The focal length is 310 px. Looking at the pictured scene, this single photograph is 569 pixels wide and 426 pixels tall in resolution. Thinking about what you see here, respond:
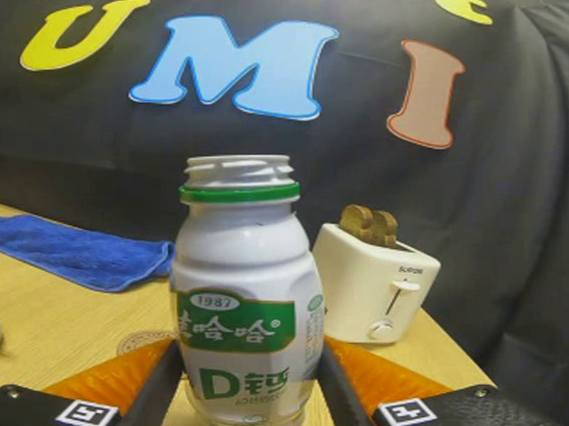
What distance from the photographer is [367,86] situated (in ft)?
1.623

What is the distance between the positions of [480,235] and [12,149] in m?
1.071

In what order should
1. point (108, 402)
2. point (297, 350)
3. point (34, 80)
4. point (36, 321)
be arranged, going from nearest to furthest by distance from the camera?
point (108, 402), point (297, 350), point (36, 321), point (34, 80)

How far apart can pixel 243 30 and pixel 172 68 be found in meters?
0.160

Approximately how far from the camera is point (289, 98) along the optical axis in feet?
1.618

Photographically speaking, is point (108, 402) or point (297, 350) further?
point (297, 350)

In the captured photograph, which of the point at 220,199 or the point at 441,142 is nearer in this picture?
the point at 220,199

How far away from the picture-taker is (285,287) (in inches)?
3.84

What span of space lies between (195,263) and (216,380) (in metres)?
0.055

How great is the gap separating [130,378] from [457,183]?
621 millimetres

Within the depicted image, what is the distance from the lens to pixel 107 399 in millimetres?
67

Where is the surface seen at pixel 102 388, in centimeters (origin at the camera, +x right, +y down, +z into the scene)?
(-6.1, 6.9, 7.3)

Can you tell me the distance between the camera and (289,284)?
9.9 cm

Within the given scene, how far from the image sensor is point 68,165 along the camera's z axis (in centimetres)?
49.1

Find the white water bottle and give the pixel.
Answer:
[240,310]

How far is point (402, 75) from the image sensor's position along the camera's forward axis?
0.492 m

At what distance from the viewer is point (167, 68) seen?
1.529 feet

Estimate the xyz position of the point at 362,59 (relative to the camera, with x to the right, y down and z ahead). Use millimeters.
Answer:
(165, -334, 485)
